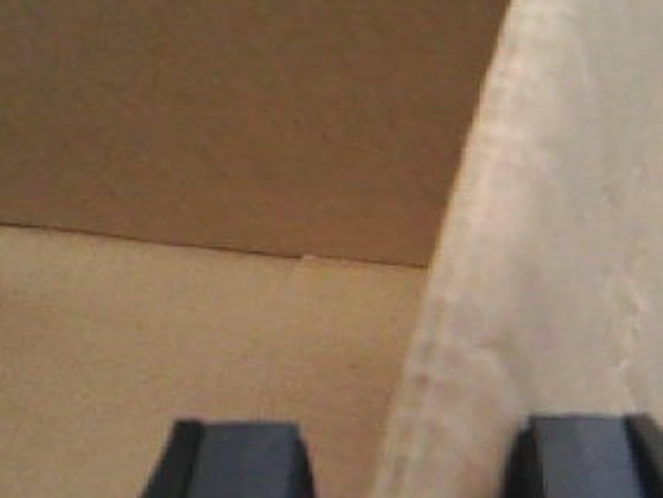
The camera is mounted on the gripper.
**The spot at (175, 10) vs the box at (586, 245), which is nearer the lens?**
The box at (586, 245) is in front.

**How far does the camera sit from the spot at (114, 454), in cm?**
The camera is 35.2 centimetres from the spot at (114, 454).

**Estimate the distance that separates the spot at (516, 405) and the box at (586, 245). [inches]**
Straight line: 1.0 inches.

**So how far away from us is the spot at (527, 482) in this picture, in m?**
Its depth is about 0.098 metres.

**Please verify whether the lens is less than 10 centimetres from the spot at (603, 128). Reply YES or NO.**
NO

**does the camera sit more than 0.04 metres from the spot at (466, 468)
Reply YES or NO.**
YES

